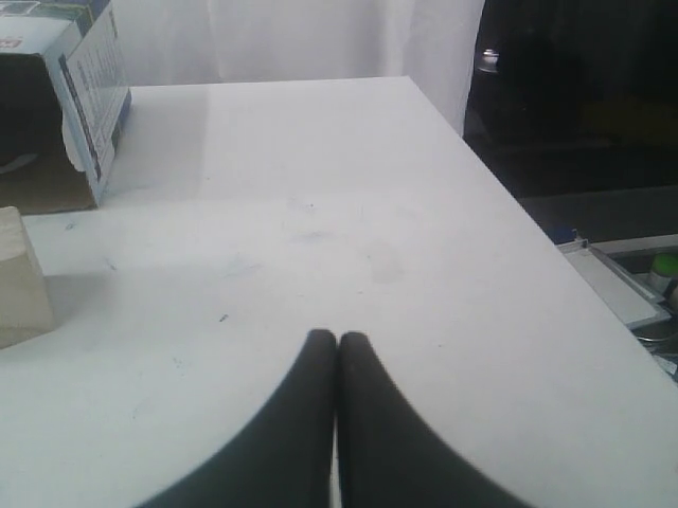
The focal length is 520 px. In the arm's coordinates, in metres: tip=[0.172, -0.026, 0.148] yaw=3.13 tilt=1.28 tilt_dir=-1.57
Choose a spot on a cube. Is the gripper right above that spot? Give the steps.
Cube: at (20, 280)
Spot straight below the gripper: below the picture
Offset right in the picture ≈ -0.186 m
Offset up in the picture ≈ 0.153 m
Picture right, in the arm's axes = (cos(yaw), sin(yaw)) = (cos(3.13), sin(3.13)) = (-1.000, 0.012)
Picture up, in the arm's axes = (-sin(yaw), cos(yaw)) = (-0.012, -1.000)
Move = offset right × picture right + offset up × picture up = -0.186 × (-1.000, 0.012) + 0.153 × (-0.012, -1.000) = (0.184, -0.155) m
Goal = tip + move = (0.172, -0.026) + (0.184, -0.155) = (0.356, -0.181) m
Length of the move = √(0.184² + (-0.155)²) = 0.241 m
Lined up (within 0.02 m)? 0.241 ≥ 0.02, so no
